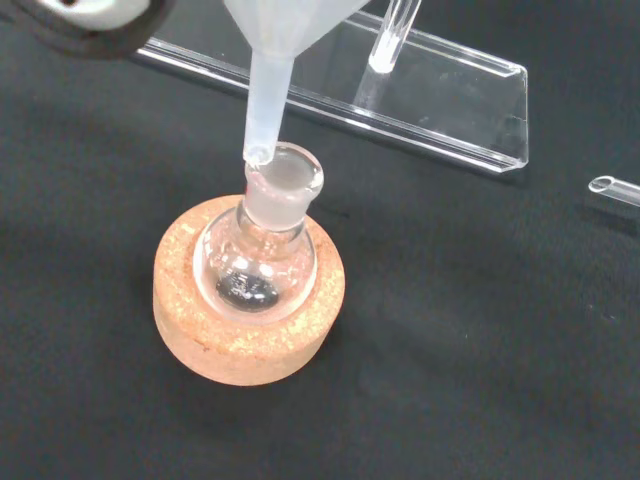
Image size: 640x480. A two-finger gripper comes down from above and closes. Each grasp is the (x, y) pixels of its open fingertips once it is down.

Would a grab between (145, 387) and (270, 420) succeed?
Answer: No

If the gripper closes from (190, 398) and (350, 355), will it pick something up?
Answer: No

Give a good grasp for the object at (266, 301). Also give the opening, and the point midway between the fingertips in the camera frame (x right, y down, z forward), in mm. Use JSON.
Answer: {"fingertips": [[202, 178], [340, 222]], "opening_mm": 49, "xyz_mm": [-17, -14, 209]}

